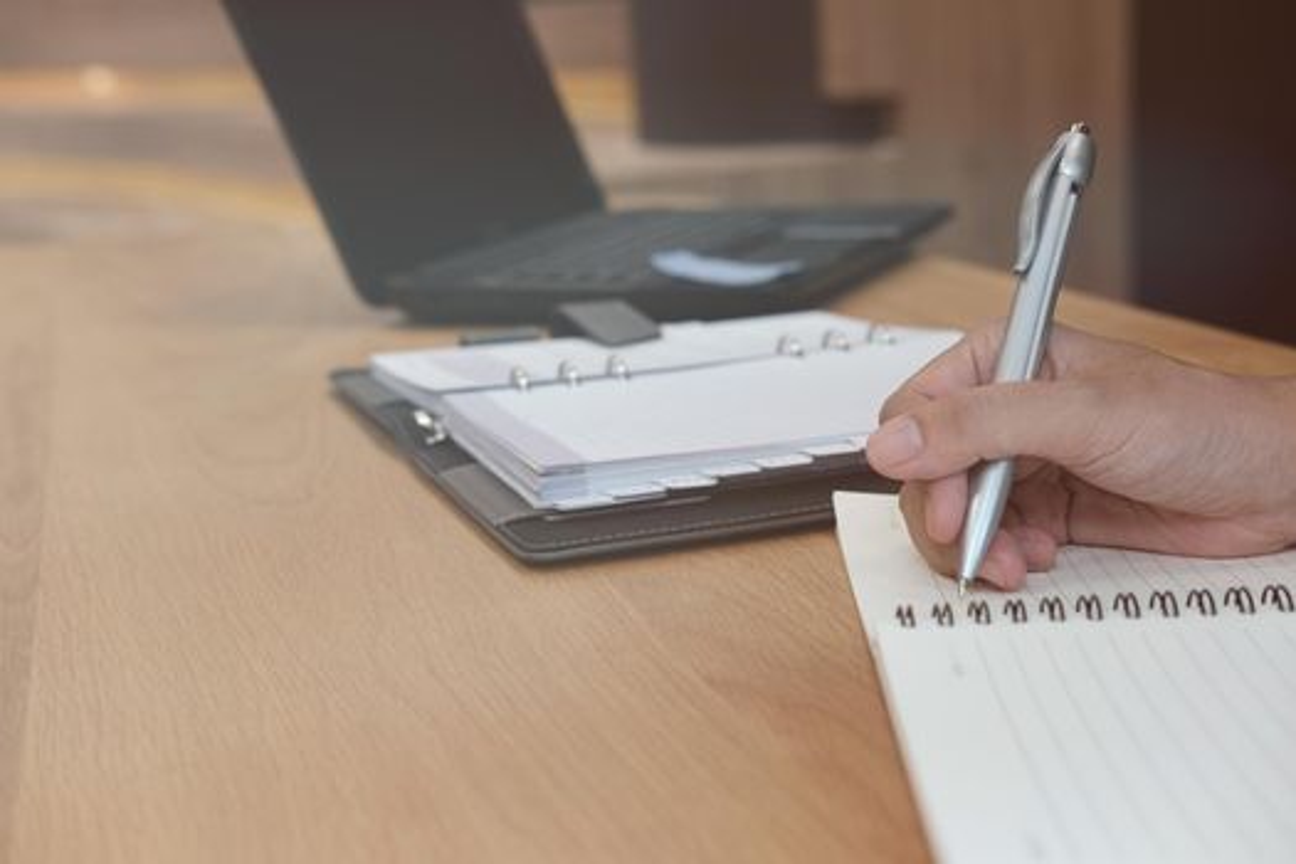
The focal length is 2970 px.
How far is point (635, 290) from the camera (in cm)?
127.7
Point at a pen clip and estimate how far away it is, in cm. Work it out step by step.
Position in the image: (1038, 206)
Endpoints: (1015, 272), (1065, 132)
Size in pixels = √((1065 - 1015)² + (272 - 132)²) = 149 px
True size ≈ 4.4 cm
Depth = focal length · true size / size in pixels = 2970 · 4.4 / 149 = 87.7 cm
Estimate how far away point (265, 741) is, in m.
0.787
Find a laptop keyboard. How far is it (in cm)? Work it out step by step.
Position in the image: (633, 250)
Endpoints: (430, 270), (860, 240)
Size in pixels = √((860 - 430)² + (270 - 240)²) = 431 px
True size ≈ 20.3 cm
Depth = focal length · true size / size in pixels = 2970 · 20.3 / 431 = 139.9 cm
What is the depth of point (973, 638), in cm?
80.4
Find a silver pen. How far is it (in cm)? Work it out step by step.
Position in the image: (1028, 317)
Endpoints: (963, 593), (1077, 124)
Size in pixels = √((1077 - 963)² + (593 - 124)²) = 483 px
True size ≈ 14.2 cm
Depth = focal length · true size / size in pixels = 2970 · 14.2 / 483 = 87.3 cm
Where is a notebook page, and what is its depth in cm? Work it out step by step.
Position in the image: (623, 356)
Endpoints: (376, 371), (909, 332)
Size in pixels = √((909 - 376)² + (371 - 332)²) = 534 px
True size ≈ 20.3 cm
Depth = focal length · true size / size in pixels = 2970 · 20.3 / 534 = 112.9 cm
